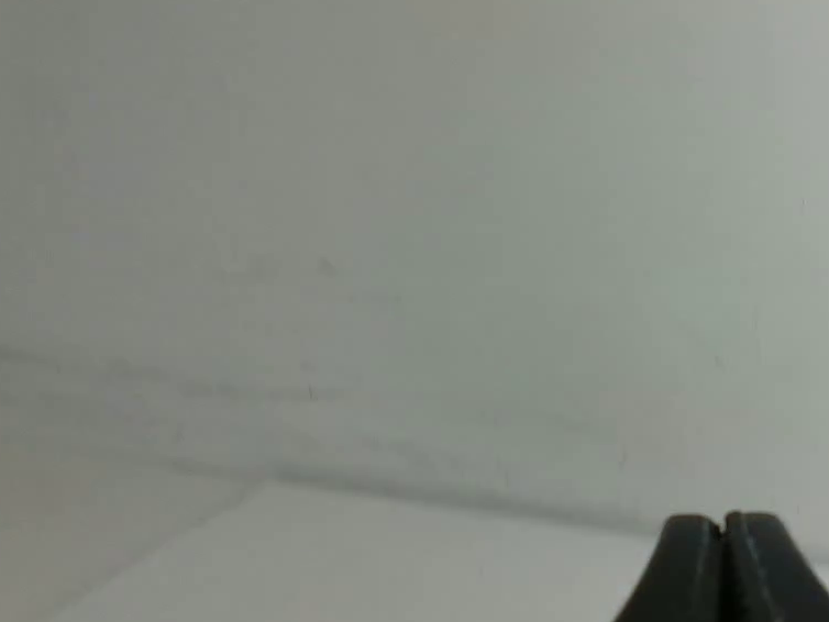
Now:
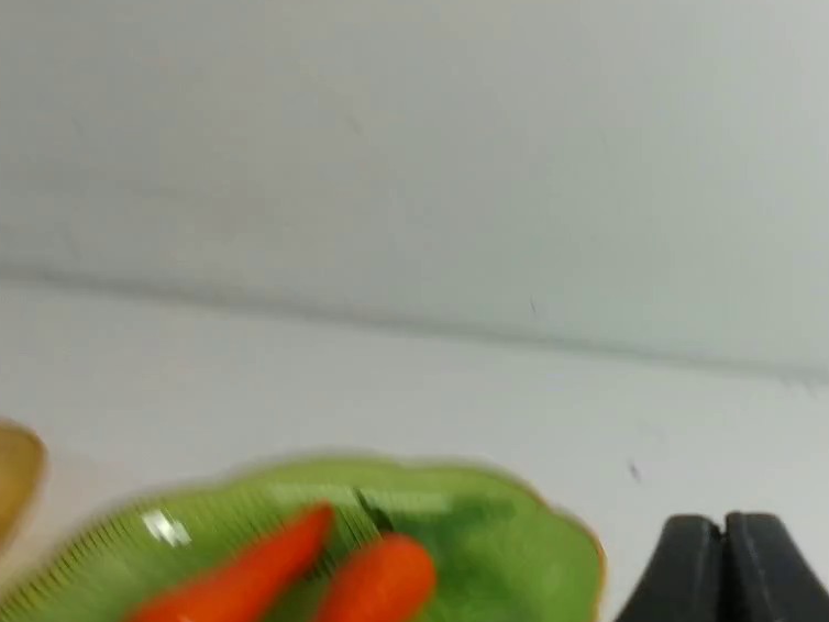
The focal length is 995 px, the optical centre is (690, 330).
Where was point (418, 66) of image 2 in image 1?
out of view
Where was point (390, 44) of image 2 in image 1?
out of view
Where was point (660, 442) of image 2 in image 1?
out of view
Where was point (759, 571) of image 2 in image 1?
on the gripper
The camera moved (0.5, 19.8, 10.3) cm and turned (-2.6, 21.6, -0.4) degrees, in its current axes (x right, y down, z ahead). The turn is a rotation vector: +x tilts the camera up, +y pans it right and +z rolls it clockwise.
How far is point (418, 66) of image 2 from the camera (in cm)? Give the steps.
In image 1: out of view, so can't triangulate
Depth by eye ≈ 54.7 cm
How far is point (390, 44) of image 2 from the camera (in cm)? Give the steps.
In image 1: out of view, so can't triangulate
Depth by eye ≈ 54.1 cm
